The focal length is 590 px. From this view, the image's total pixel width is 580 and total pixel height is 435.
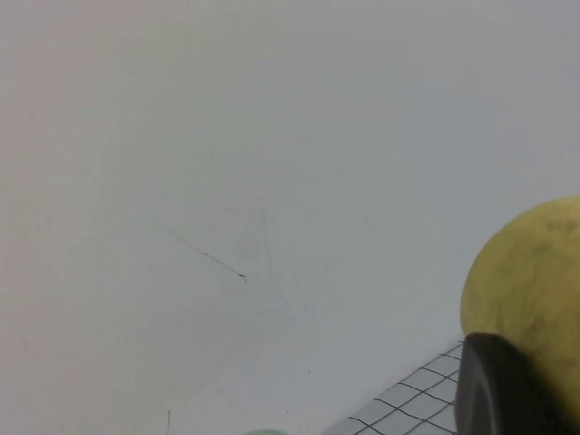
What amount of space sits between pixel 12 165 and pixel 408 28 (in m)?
0.444

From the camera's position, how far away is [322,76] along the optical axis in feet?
1.956

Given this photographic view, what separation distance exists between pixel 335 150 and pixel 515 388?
54.9 centimetres

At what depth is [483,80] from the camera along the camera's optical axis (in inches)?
30.49

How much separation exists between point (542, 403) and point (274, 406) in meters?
0.551

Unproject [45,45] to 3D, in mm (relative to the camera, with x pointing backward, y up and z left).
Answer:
(-413, 120, 170)

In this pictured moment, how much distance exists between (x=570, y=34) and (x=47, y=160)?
2.599 feet

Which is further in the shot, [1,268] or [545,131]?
[545,131]

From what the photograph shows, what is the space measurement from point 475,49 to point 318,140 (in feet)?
0.917

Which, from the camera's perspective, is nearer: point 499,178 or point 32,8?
point 32,8

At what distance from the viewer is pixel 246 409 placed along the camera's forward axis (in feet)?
1.903

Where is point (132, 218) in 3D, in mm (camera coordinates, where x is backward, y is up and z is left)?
(-477, -1, 128)

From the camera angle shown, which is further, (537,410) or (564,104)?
(564,104)

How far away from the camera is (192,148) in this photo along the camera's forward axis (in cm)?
50.8

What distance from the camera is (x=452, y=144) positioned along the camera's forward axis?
75.6 centimetres

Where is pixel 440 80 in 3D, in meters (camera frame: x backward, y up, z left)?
(-0.714, 0.164, -0.180)

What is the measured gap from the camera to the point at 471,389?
11.0 centimetres

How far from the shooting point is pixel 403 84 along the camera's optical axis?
0.672 meters

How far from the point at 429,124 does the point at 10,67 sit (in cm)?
47.8

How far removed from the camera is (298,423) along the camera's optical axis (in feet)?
2.082

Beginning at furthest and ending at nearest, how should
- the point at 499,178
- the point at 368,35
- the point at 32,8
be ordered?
the point at 499,178, the point at 368,35, the point at 32,8

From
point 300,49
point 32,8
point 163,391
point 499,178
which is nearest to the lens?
point 32,8

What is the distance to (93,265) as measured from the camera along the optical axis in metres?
0.457
